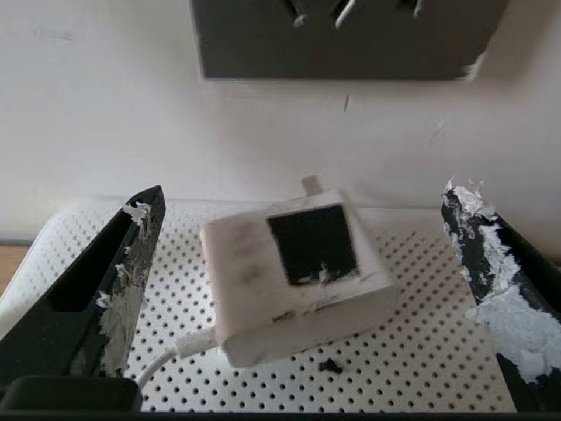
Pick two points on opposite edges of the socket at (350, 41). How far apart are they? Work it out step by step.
Real size ≈ 9.2 cm
Endpoints: (197, 41), (491, 41)
Apparent size = 491 - 197 = 294 px
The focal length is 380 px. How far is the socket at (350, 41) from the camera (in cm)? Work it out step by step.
Distance from the camera = focal length * real size / apparent size = 380 * 9.2 / 294 = 11.9 cm
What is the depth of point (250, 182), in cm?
17.5
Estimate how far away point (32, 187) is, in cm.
18.6
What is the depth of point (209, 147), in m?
0.162
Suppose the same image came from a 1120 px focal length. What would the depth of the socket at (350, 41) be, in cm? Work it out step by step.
Distance from the camera = focal length * real size / apparent size = 1120 * 9.2 / 294 = 35.0 cm
